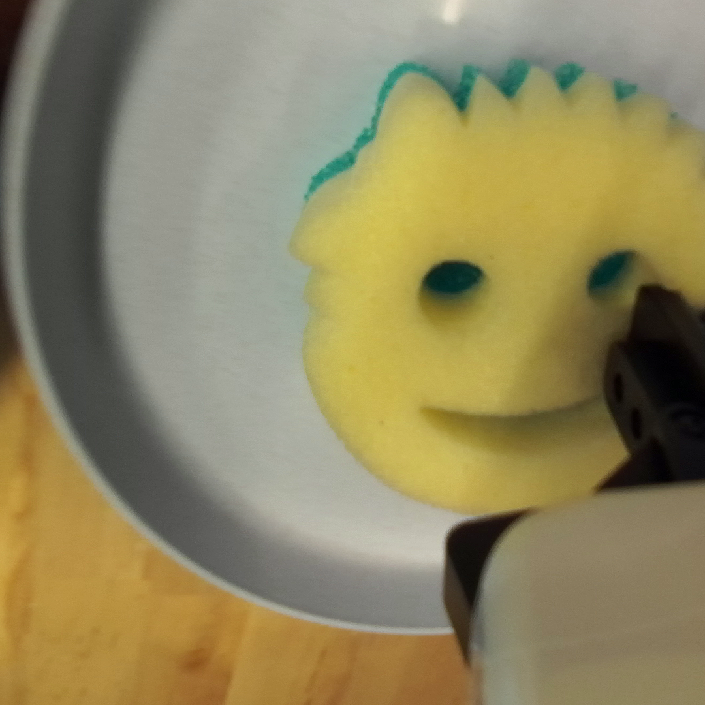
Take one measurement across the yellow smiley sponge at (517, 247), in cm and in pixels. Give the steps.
True span ≈ 9.3 cm
Opposite edges: (370, 471), (619, 94)
Span in pixels = √((619 − 370)² + (471 − 94)²) = 452 px
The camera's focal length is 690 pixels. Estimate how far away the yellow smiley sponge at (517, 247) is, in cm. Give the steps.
Distance = focal length × true span / span in pixels = 690 × 9.3 / 452 = 14.2 cm
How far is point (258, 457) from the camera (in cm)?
20.6
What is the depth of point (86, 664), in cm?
24.3
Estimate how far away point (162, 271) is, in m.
0.17
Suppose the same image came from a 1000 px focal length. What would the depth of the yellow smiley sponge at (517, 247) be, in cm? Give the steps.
Distance = focal length × true span / span in pixels = 1000 × 9.3 / 452 = 20.6 cm
